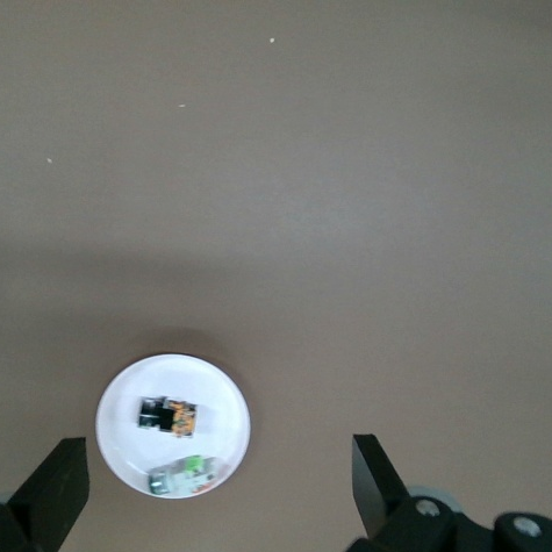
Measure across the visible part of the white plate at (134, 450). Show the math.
Actual size ≈ 18.6 cm
Edge pixels: (96, 430), (247, 415)
Size in the image = √((247 − 96)² + (430 − 415)²) = 152 px
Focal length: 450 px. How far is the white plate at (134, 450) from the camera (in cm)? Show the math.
Distance from the camera = focal length × actual size ÷ size in the image = 450 × 18.6 ÷ 152 = 55.1 cm
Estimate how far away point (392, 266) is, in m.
0.55
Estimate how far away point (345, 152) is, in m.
0.53
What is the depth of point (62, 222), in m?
0.53
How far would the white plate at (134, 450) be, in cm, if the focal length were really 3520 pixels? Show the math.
Distance from the camera = focal length × actual size ÷ size in the image = 3520 × 18.6 ÷ 152 = 430.7 cm
